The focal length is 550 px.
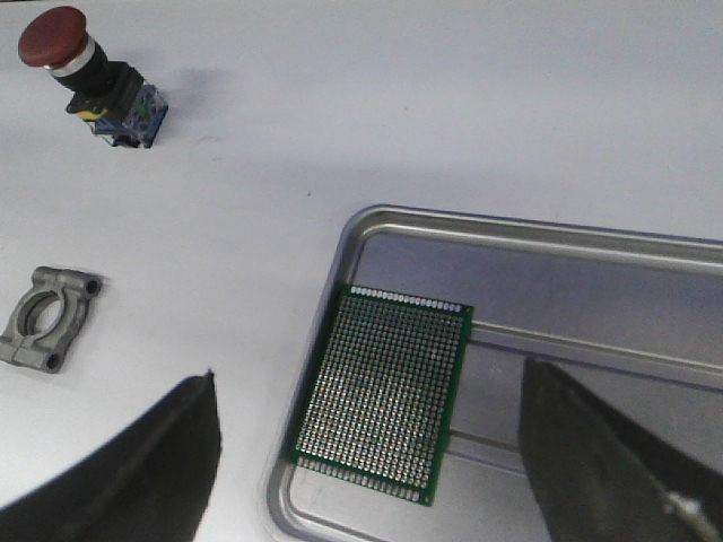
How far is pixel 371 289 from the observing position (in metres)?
0.252

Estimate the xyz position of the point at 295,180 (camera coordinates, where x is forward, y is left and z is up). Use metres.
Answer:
(0.295, 0.033, 0.042)

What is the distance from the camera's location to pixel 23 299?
0.295m

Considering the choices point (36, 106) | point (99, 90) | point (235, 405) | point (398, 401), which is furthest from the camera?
point (36, 106)

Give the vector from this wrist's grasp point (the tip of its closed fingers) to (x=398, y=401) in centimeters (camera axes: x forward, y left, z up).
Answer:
(11.1, -1.3, -2.7)

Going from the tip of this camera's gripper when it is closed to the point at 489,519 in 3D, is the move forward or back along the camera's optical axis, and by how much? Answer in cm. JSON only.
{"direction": "forward", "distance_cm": 8.5}

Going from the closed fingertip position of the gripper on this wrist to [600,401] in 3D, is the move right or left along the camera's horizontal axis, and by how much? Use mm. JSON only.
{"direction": "right", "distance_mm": 38}

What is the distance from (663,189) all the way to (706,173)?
0.060 feet

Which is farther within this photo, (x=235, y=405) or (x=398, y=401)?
(x=235, y=405)

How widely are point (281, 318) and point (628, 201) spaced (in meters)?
0.163

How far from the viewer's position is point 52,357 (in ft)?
0.906

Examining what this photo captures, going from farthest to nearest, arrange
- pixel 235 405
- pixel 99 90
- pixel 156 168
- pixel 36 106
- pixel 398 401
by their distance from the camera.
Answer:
pixel 36 106 > pixel 156 168 > pixel 99 90 > pixel 235 405 > pixel 398 401

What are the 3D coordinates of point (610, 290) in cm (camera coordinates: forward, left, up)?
(22.5, -10.2, -1.3)

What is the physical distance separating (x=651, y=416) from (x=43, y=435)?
0.265 m

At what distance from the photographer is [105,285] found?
0.298 m

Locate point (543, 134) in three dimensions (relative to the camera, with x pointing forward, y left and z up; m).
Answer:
(0.267, -0.089, 0.059)

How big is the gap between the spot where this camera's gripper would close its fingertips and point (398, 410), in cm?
11.4

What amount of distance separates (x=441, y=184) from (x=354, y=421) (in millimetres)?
119

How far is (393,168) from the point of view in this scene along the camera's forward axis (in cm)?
28.2

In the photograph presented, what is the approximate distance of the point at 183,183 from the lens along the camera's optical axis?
1.033ft

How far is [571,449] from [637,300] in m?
0.151

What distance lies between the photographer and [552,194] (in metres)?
0.252

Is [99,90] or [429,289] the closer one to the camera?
[429,289]

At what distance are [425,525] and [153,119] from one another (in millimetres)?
267

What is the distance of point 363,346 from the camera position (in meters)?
0.242

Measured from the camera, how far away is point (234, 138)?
32.0 centimetres

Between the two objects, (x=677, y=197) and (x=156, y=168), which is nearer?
(x=677, y=197)
